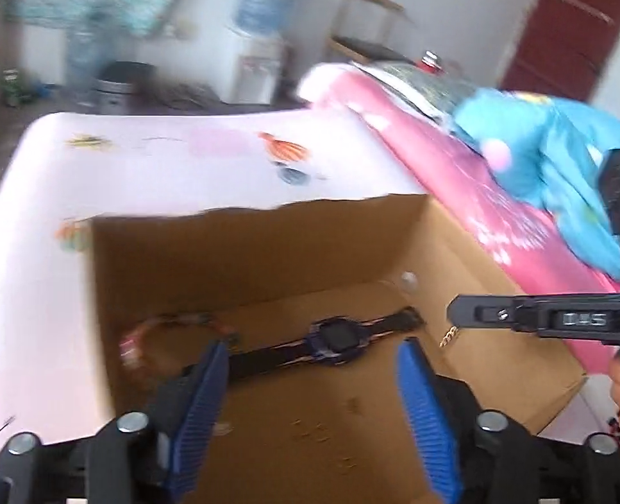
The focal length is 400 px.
<question>Which one is closer to the lens, the open cardboard box at pixel (472, 252) or the point at (195, 230), in this image?</question>
<answer>the point at (195, 230)</answer>
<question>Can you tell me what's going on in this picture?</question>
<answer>A gripper with blue fingers is held over an open cardboard box containing a dark watch and a reddish bracelet-like loop, on a white surface in a room with pink and blue bedding.</answer>
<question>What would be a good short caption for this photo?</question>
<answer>Gripper over a box of accessories</answer>
<question>Quick one: depth of the red door at pixel (567, 14)? Roughly is fine.</question>
<answer>202 centimeters</answer>
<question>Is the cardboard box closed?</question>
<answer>No, it's open.</answer>
<question>The blue blanket at pixel (535, 149) vs the point at (458, 94), which is nearer the lens?</question>
<answer>the blue blanket at pixel (535, 149)</answer>
<question>Next: the point at (217, 467) or the dark watch at pixel (333, 346), which is closer to the camera?</question>
<answer>the point at (217, 467)</answer>
